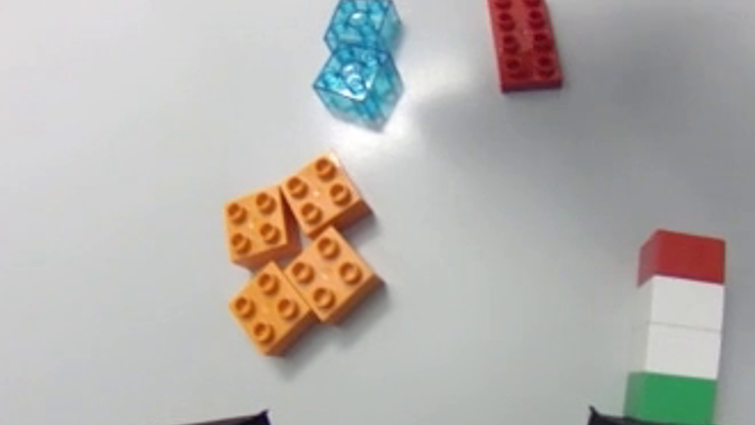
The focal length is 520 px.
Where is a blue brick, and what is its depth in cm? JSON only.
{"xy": [360, 83], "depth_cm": 24.2}
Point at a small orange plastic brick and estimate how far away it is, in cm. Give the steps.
Position in the image: (328, 273)
Edge pixels: (304, 249), (355, 305)
Apparent size = sqrt((355 - 304)^2 + (305 - 249)^2) = 76 px
Physical size ≈ 3.5 cm
Distance = focal length * physical size / apparent size = 520 * 3.5 / 76 = 23.9 cm
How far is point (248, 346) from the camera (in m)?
0.249
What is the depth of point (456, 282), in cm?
23.6
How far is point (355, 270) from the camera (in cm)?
22.1
